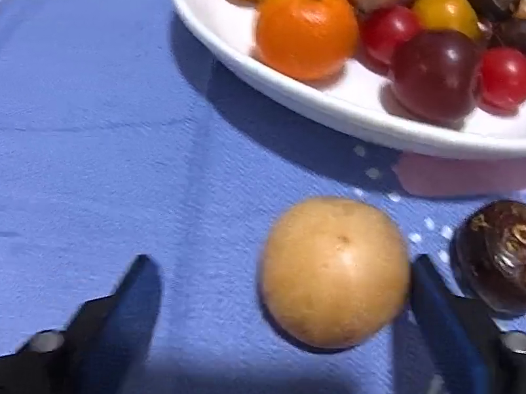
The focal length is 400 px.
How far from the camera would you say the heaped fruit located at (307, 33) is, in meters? 0.153 m.
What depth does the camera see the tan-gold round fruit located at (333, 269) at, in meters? 0.098 m.
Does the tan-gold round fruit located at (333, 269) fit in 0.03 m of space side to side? No.
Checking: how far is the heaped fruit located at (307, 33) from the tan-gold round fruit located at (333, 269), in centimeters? 9.5 cm.
